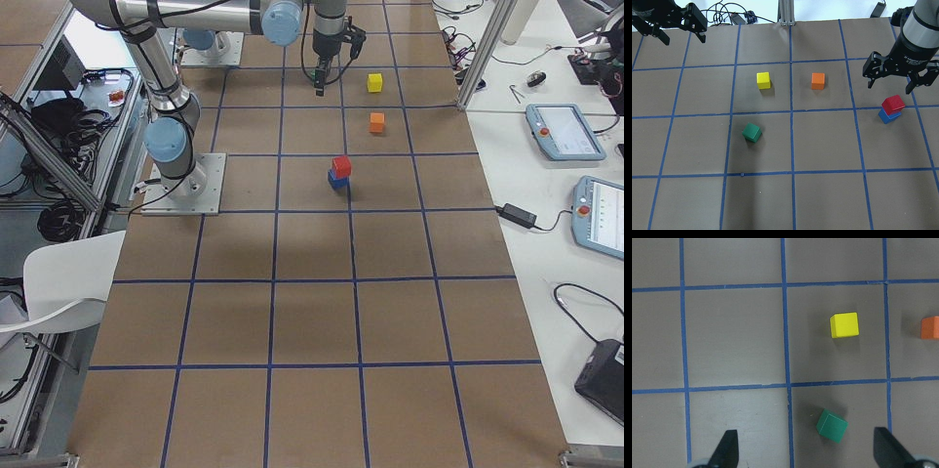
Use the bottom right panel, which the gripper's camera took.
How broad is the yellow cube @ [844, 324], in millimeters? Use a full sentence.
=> The yellow cube @ [844, 324] has a width of 64 mm.
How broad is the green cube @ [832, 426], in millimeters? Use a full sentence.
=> The green cube @ [832, 426] has a width of 65 mm.
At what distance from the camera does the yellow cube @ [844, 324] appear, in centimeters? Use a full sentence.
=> The yellow cube @ [844, 324] has a depth from the camera of 48.2 cm.
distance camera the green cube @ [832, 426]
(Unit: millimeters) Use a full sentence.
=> The green cube @ [832, 426] is at a depth of 480 mm.
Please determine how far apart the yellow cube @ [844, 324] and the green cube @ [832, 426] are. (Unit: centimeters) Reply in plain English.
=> Straight-line distance, the yellow cube @ [844, 324] to the green cube @ [832, 426]: 22.2 cm.
